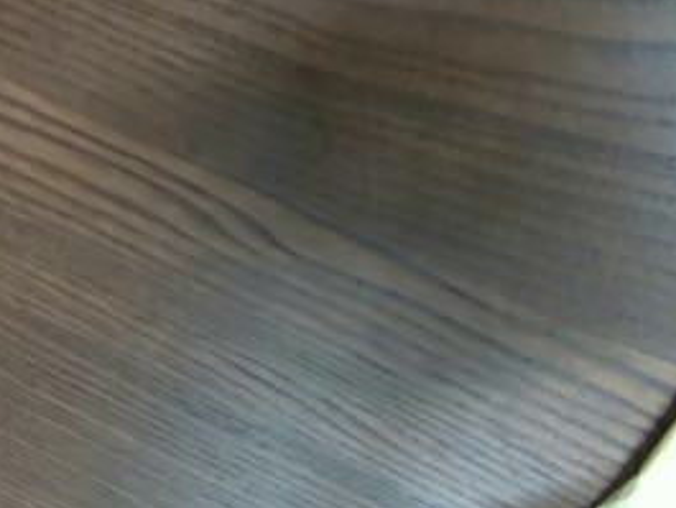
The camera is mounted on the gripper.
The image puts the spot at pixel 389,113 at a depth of 23.1 cm.
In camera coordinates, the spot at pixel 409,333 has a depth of 24.8 cm.
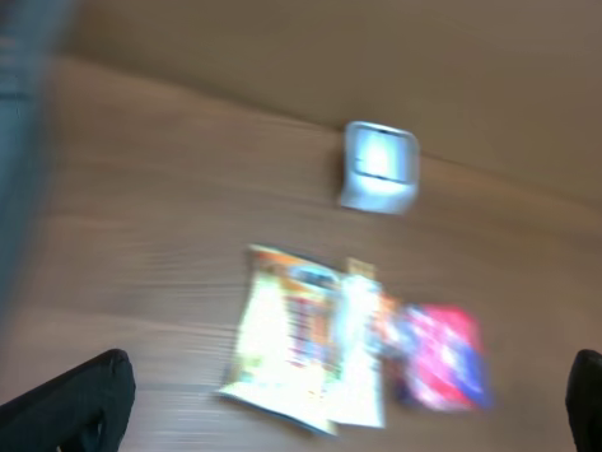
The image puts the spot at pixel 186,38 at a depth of 59.1 cm.
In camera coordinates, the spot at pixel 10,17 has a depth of 46.3 cm.
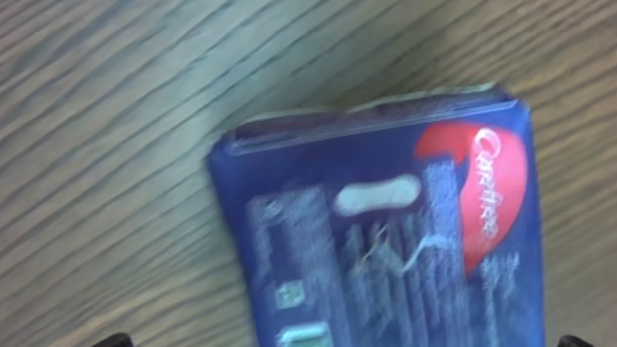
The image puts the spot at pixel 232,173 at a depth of 15.5 cm.
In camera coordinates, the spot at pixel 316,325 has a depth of 16.1 cm.
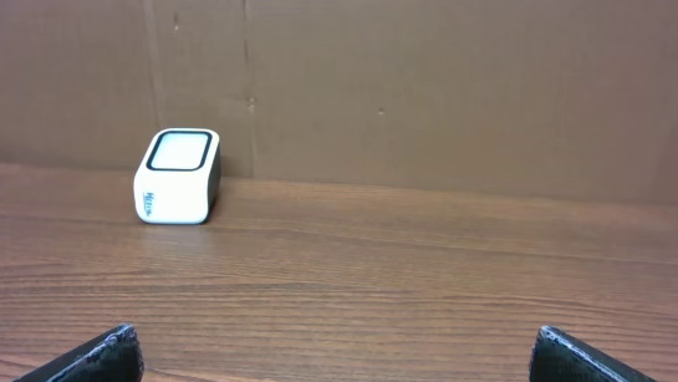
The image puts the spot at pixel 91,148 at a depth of 65.7 cm.
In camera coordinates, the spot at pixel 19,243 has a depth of 44.9 cm.
